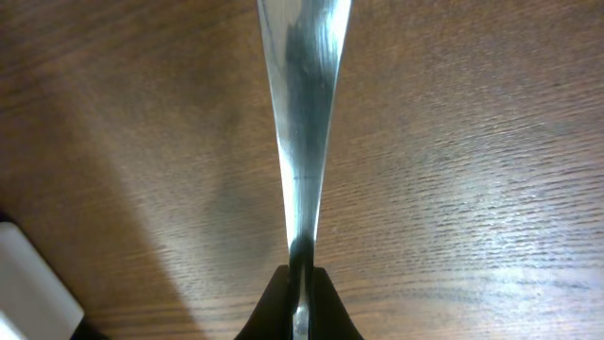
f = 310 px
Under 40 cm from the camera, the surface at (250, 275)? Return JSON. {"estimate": true}
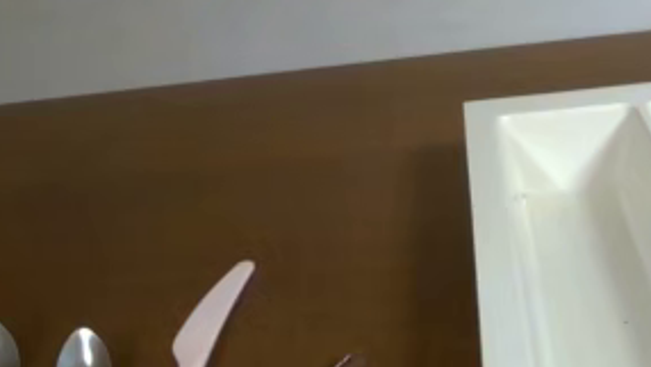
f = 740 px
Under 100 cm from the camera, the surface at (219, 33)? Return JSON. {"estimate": true}
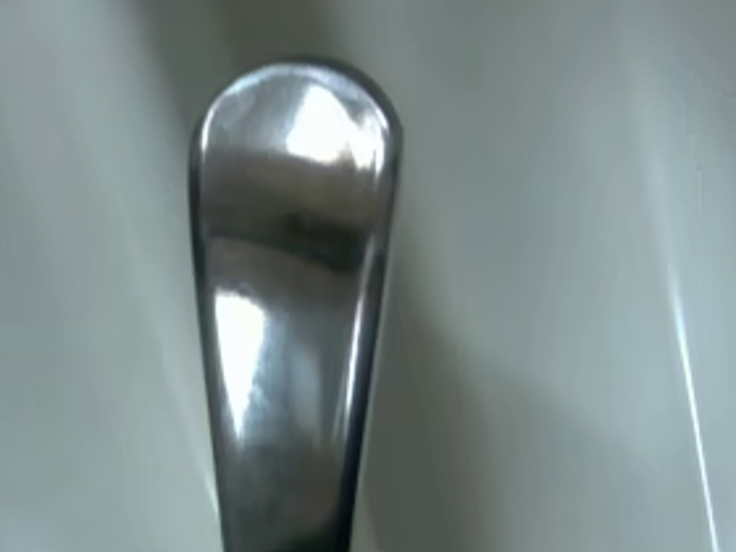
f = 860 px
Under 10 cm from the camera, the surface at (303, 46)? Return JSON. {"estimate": false}
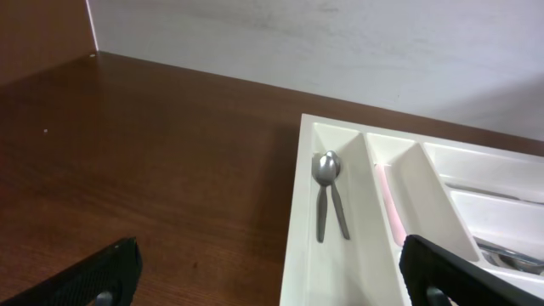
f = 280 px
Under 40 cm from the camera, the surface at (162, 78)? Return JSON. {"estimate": false}
